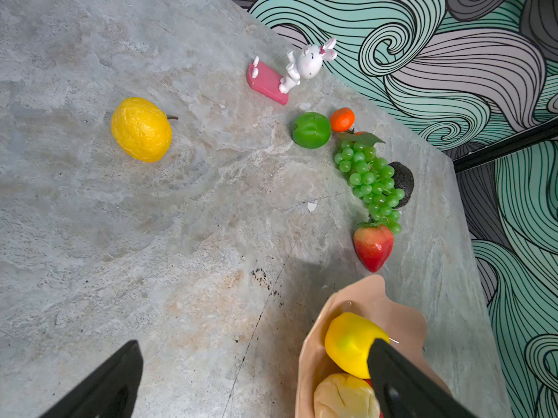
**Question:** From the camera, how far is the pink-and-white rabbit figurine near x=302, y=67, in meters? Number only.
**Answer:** 0.350

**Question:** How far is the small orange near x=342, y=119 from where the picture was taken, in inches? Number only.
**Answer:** 17.1

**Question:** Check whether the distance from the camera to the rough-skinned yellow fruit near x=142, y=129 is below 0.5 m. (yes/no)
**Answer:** Yes.

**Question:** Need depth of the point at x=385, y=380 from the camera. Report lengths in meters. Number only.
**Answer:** 0.085

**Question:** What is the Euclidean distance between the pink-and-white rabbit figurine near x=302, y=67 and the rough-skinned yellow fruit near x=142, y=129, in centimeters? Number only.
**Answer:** 24.7

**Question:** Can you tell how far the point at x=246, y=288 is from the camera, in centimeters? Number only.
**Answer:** 27.2

